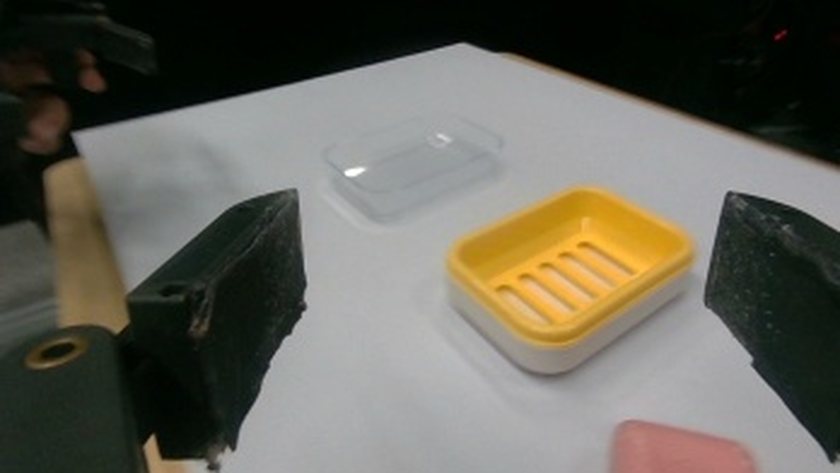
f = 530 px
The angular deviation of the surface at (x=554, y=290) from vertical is 84 degrees.
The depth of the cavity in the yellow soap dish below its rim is 2.8 centimetres.
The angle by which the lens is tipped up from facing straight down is 54 degrees.
